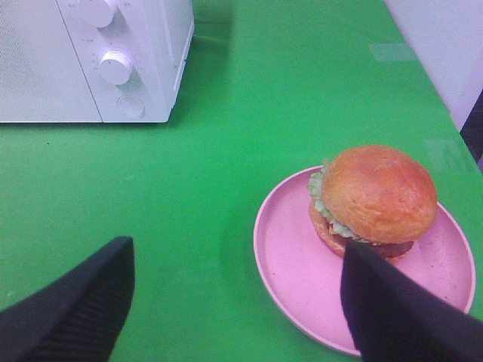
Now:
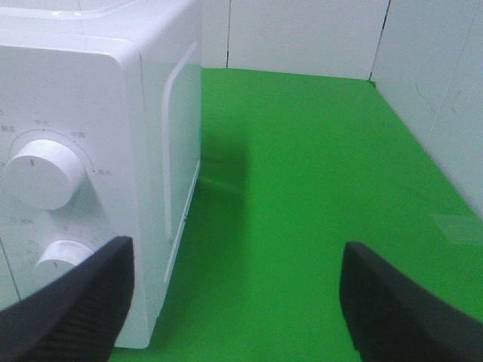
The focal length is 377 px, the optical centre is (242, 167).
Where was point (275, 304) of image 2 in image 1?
[246, 104]
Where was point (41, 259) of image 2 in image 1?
[101, 62]
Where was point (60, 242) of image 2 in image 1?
[110, 52]
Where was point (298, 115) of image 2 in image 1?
out of view
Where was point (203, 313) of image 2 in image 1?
[201, 111]
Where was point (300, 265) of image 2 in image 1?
[266, 84]
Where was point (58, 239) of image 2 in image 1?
[108, 51]
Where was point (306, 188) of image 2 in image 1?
[276, 36]
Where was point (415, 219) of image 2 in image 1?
[355, 49]
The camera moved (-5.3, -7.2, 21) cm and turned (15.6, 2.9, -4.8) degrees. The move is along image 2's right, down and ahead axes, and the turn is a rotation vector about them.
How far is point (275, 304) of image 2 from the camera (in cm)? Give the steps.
Match in image 1: (246, 104)
Lens distortion: small
Without the rotation = (246, 104) rotated by (-15.6, -2.9, 4.8) degrees = (228, 207)
Disparity in y = 207 - 304 = -97 px
Pixels from centre = 207 - 167 = 40 px
Depth = (focal length * move down - pixels from centre * move ahead) / disparity = (377 * (-7.2) - 40 * 21) / (-97) = (-2714.4 - 840) / (-97) = -3554.4 / (-97) = 36.6 cm
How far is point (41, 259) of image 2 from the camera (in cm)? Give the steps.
Match in image 1: (101, 62)
Lens distortion: small
Without the rotation = (101, 62) rotated by (-15.6, -2.9, 4.8) degrees = (90, 154)
Disparity in y = 154 - 259 = -105 px
Pixels from centre = 154 - 167 = -13 px
Depth = (focal length * move down - pixels from centre * move ahead) / disparity = (377 * (-7.2) - (-13) * 21) / (-105) = (-2714.4 - (-273)) / (-105) = -2441.4 / (-105) = 23.3 cm
